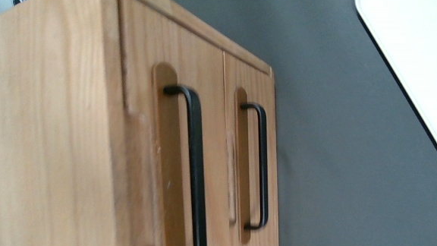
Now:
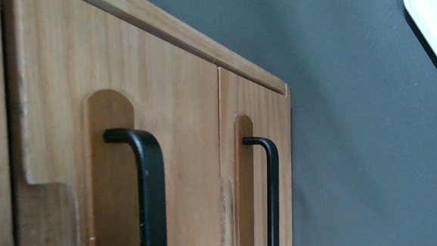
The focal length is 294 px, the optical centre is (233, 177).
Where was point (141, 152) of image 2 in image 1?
[186, 99]
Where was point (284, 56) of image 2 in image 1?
[268, 45]
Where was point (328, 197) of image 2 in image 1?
[304, 154]
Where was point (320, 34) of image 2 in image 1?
[295, 27]
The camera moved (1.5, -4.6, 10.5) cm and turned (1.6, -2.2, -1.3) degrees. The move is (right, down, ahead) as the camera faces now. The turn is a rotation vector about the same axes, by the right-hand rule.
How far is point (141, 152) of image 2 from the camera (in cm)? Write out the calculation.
Match in image 1: (186, 99)
Lens distortion: small
Without the rotation = (186, 99) rotated by (-1.6, 2.2, 1.3) degrees = (199, 107)
Shift in x = 199 - 141 = 58 px
Pixels from centre = 199 - 233 = -34 px
Depth = (focal length × move right - pixels from centre × move ahead) / shift = (294 × 1.5 - (-34) × 10.5) / 58 = (441 - (-357)) / 58 = 798 / 58 = 13.8 cm
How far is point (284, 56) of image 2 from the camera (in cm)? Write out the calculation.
Match in image 1: (268, 45)
Lens distortion: small
Without the rotation = (268, 45) rotated by (-1.6, 2.2, 1.3) degrees = (282, 55)
Shift in x = 282 - 284 = -2 px, too small to triangulate
Depth ≈ 38.2 cm
